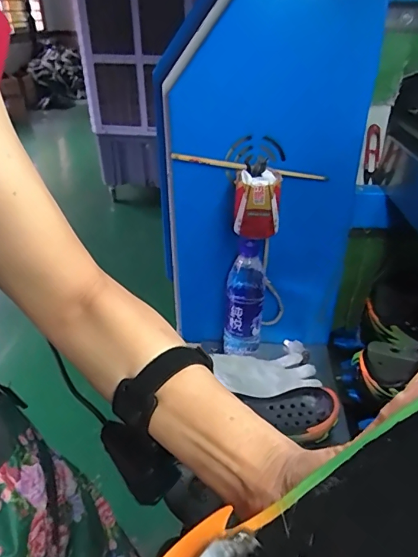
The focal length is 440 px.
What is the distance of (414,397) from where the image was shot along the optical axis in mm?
187

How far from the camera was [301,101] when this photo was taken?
2.373 feet

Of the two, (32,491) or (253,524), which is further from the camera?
(32,491)

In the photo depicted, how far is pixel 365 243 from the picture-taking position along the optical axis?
74.8 cm

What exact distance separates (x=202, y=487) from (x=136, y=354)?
9.02 inches

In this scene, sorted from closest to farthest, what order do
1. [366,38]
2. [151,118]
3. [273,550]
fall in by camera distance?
[273,550], [366,38], [151,118]

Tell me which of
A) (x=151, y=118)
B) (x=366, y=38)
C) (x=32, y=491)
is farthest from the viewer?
(x=151, y=118)

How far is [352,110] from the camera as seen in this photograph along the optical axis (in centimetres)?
64.3

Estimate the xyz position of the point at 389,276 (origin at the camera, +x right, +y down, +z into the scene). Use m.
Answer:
(0.333, -0.004, 0.793)

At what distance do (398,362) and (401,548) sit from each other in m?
0.552

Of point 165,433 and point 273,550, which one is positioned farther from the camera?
point 165,433

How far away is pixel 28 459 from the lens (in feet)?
1.214

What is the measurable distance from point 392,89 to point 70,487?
2.198ft

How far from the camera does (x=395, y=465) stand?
0.611ft

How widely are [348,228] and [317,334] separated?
0.221m

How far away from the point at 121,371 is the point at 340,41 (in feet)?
1.901

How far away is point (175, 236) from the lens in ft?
2.436

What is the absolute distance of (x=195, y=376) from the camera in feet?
1.001

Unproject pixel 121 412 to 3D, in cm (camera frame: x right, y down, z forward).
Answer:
(-6.3, 9.7, 31.6)

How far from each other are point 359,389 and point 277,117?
499 mm

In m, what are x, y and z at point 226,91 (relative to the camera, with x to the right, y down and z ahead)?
(0.034, -0.361, 0.840)

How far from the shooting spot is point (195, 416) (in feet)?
0.935

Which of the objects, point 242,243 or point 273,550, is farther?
point 242,243
